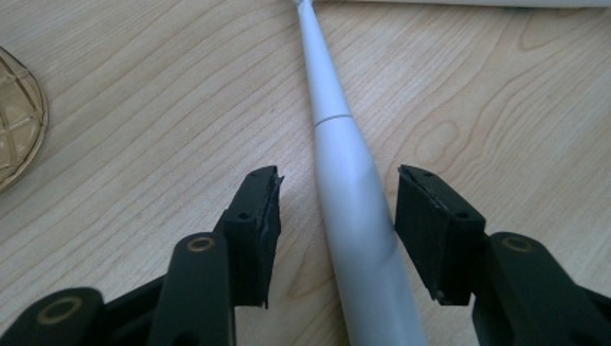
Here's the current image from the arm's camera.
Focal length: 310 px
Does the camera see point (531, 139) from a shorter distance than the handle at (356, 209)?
no
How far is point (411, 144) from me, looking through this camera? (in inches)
roughly 5.3in
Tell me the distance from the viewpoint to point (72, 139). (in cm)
roughly 13.2cm
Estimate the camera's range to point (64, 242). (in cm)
roughly 12.2cm
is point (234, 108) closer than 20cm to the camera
yes
